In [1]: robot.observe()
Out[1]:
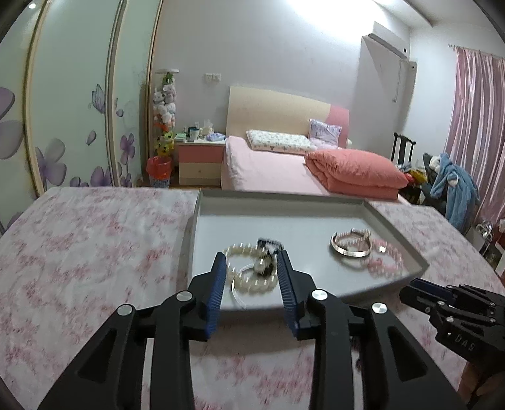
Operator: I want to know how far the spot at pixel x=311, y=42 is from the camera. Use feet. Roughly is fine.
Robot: 6 feet
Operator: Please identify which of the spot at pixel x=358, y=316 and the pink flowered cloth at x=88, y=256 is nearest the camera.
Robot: the spot at pixel x=358, y=316
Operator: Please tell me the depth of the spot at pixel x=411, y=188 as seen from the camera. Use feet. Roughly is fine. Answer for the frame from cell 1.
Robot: 6 feet
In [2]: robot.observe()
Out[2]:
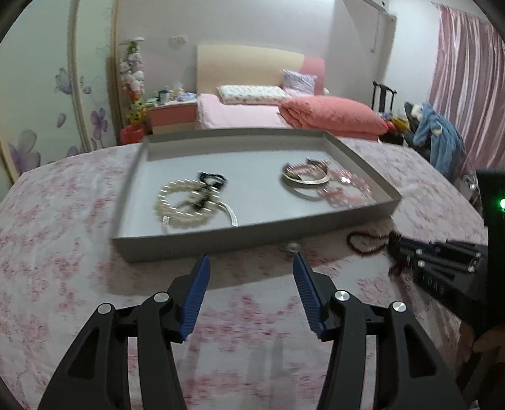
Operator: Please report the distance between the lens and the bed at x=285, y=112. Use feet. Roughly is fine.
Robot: 5 feet
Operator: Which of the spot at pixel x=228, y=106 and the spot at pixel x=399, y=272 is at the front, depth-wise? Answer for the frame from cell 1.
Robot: the spot at pixel x=399, y=272
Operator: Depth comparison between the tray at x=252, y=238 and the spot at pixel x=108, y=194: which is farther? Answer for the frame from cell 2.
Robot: the spot at pixel x=108, y=194
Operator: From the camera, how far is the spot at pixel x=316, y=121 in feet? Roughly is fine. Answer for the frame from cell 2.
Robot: 4 feet
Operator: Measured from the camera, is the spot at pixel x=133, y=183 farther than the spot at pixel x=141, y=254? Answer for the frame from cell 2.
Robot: yes
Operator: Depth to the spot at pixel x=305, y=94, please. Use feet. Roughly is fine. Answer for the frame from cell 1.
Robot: 7 feet
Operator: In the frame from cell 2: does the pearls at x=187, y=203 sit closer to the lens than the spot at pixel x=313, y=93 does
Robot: yes
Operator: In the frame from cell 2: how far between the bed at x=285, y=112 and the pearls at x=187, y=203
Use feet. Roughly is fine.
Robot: 5 feet
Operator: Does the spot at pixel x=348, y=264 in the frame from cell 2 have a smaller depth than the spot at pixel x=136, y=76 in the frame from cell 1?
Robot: yes
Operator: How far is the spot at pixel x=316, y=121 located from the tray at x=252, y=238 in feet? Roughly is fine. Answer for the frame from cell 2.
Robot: 4 feet
